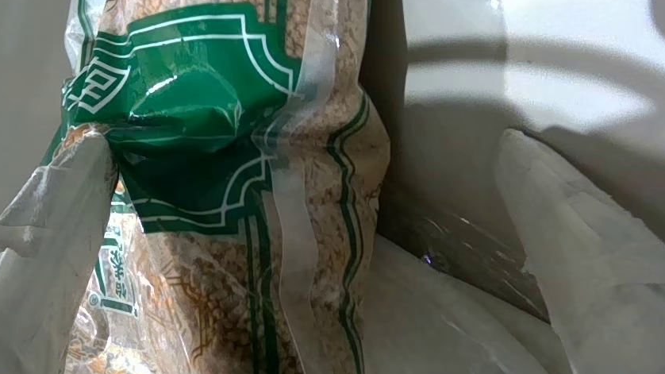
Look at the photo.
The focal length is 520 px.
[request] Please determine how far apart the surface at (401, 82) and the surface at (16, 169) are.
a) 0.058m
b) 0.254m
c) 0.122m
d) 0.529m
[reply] b)
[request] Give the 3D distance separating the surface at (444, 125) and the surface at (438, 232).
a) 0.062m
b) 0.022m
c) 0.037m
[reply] c)
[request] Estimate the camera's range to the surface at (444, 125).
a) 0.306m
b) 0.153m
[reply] b)
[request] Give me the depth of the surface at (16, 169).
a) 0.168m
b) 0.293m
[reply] b)
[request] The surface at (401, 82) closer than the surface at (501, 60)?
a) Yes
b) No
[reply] b)
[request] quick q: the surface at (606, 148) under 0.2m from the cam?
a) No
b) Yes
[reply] b)
